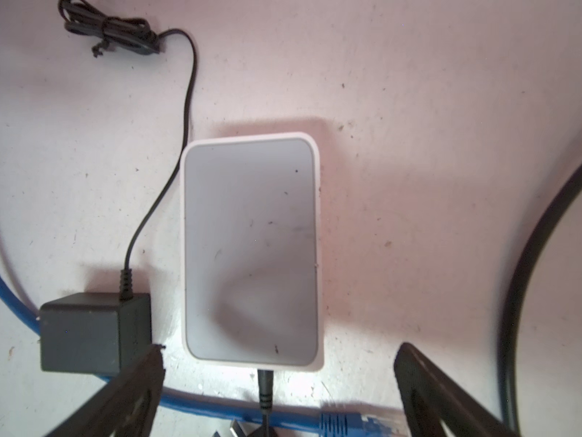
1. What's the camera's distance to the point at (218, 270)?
12.3 cm
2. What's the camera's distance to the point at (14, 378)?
15.3 cm
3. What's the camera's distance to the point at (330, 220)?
13.6 cm
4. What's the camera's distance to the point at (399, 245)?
13.2 cm
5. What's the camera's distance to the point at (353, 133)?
13.4 cm
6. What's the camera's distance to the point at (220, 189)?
12.3 cm
